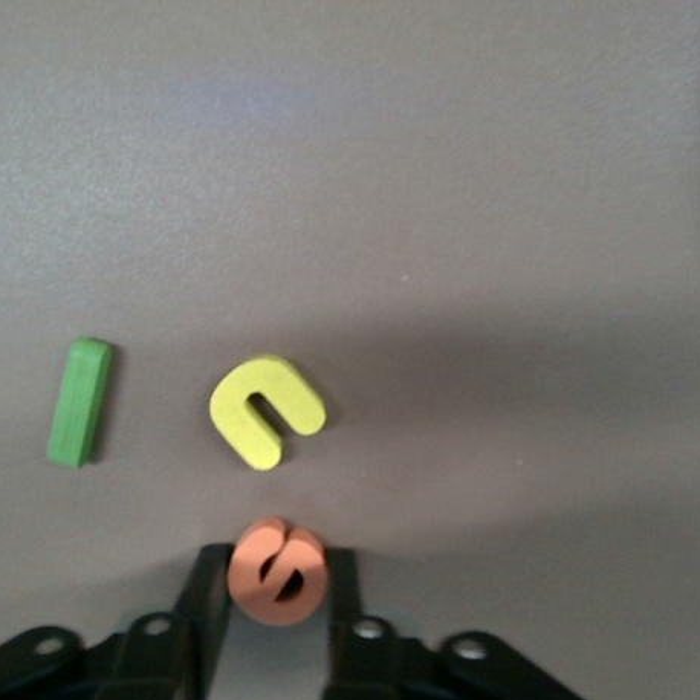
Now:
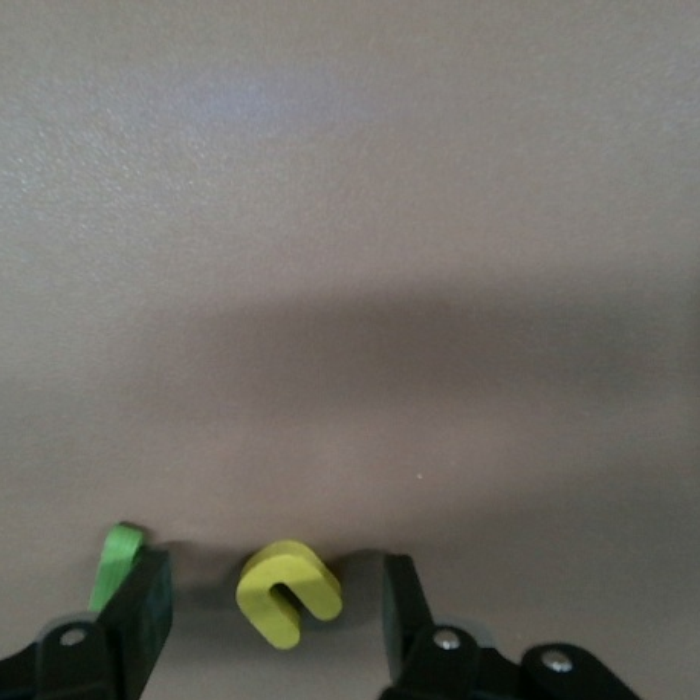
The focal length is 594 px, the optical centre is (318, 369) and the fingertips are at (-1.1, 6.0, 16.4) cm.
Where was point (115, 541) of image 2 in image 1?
[78, 351]
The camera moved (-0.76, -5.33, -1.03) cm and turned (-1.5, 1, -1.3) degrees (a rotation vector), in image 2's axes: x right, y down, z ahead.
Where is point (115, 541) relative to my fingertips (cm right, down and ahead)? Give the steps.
Same point in image 1: (78, 351)
Lens distortion: small
Corrected for the turn = (78, 351) rotated by (1.5, -1, 1.3) degrees = (66, 330)
Shift in y = 330 − 541 = -211 px
Pixels from centre = 330 − 369 = -39 px
Depth = (focal length × move down − pixels from centre × move ahead) / shift = (594 × (-5.33) − (-39) × (-1.03)) / (-211) = (-3166.02 − 40.17) / (-211) = -3206.19 / (-211) = 15.2 cm
Right of the camera = (x − centre x) × depth / focal length = (115 − 318) × 15.2 / 594 = -5.2 cm
Down from the camera = (y − centre y) × depth / focal length = (541 − 369) × 15.2 / 594 = 4.4 cm
From the fingertips = (right, down, depth) − fingertips = (-5.2, 4.4, 15.2) − (-1.1, 6.0, 16.4) = (-4.1, -1.6, -1.2) cm
Between the fingers? maybe
